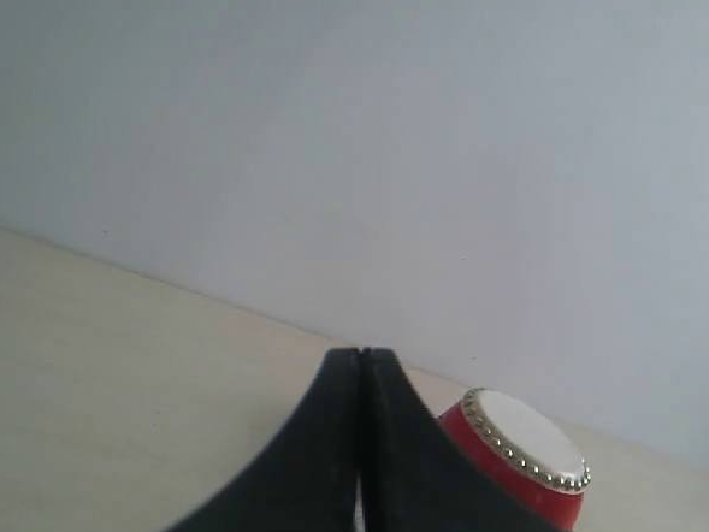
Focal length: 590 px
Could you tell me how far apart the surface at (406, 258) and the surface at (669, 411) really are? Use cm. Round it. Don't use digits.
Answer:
fifty-four centimetres
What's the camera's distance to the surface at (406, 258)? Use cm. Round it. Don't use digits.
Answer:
seventy-two centimetres
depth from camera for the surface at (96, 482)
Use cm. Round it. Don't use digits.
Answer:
forty centimetres
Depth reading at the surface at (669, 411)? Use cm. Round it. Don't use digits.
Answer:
ninety-four centimetres
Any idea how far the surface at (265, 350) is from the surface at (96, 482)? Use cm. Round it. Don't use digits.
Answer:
twenty-seven centimetres
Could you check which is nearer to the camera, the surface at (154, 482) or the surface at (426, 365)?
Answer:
the surface at (154, 482)
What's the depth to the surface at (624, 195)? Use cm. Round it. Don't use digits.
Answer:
seventy-four centimetres
